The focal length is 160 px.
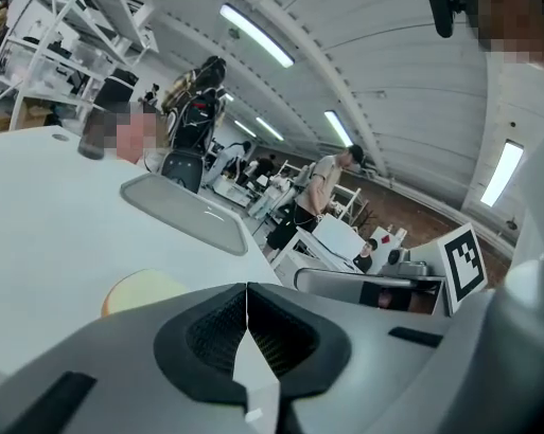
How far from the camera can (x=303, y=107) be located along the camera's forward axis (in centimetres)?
334.8

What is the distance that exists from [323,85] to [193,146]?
2.738m

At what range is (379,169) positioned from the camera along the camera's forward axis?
11.136 ft

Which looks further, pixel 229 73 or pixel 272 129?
pixel 272 129

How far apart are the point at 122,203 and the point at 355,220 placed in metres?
4.187

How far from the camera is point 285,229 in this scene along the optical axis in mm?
1962

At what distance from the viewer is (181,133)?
0.862 metres

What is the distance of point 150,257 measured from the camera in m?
0.215

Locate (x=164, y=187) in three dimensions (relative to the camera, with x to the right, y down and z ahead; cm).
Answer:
(-34.1, -9.0, 43.8)

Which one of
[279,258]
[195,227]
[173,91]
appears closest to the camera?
[195,227]

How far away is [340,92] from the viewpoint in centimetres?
199.4

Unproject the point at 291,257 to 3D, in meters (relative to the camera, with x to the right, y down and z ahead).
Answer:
(0.181, 0.381, 1.496)

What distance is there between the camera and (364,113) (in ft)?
7.795

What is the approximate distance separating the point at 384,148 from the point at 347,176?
1.422m

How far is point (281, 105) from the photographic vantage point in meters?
3.526

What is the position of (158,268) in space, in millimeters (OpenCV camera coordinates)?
(-177, 87, 213)

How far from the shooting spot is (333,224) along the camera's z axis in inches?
56.16

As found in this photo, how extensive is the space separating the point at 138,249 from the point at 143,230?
0.056m

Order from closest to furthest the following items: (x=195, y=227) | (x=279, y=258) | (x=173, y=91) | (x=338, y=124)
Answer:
(x=195, y=227)
(x=173, y=91)
(x=279, y=258)
(x=338, y=124)

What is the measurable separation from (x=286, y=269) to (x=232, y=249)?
2.281 meters

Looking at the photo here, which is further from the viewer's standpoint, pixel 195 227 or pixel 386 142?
pixel 386 142

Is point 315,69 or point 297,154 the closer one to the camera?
point 315,69

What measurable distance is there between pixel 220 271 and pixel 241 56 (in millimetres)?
4189
